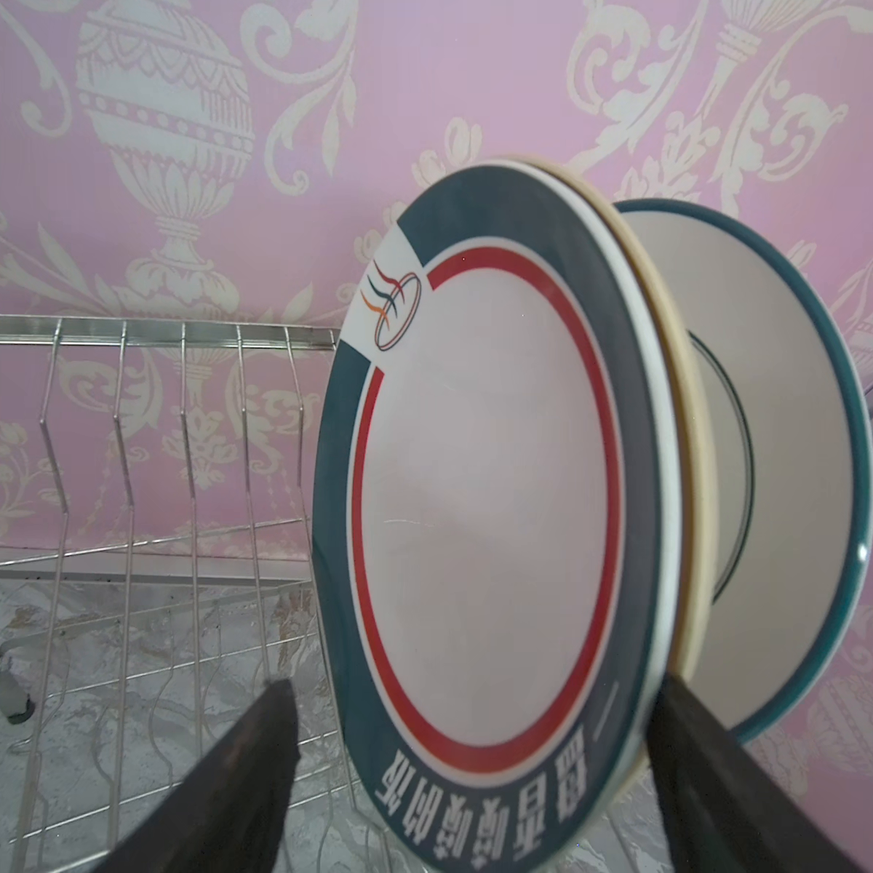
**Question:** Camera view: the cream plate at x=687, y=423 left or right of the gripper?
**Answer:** right

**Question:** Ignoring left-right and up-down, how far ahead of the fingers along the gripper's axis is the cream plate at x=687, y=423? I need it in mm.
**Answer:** about 17mm

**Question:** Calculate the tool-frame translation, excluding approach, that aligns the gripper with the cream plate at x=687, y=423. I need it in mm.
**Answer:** right by 40mm, up by 48mm

